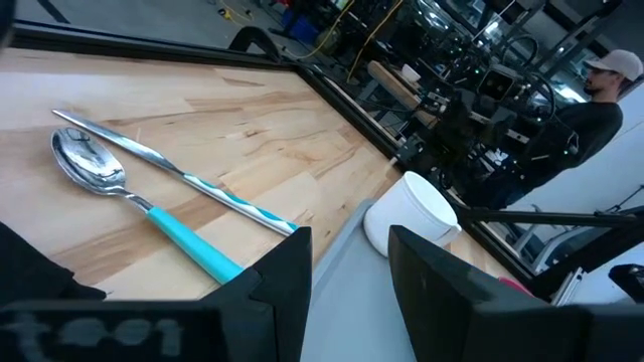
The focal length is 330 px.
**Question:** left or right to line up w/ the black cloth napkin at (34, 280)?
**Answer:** Left.

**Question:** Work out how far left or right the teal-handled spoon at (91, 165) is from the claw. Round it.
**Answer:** Left: 7 inches.

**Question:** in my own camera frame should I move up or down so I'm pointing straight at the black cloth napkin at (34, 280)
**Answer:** Down.

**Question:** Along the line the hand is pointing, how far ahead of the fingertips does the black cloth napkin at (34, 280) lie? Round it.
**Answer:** Approx. 2 inches.

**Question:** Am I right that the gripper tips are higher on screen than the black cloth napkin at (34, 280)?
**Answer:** Yes.

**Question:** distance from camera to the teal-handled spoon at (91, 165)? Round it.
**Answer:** Approx. 9 inches.

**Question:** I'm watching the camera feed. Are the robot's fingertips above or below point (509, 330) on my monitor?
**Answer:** Above.

